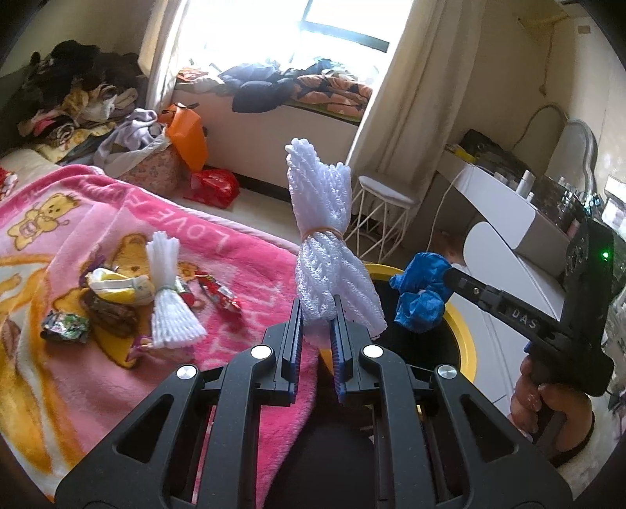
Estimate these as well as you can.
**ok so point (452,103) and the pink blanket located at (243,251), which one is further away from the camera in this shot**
Point (452,103).

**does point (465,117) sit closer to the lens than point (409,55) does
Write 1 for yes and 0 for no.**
0

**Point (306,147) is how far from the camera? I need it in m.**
~0.168 m.

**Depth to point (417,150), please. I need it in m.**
~1.212 m.

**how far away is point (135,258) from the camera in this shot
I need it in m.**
~0.294 m.

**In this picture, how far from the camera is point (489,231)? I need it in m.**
~0.649 m.

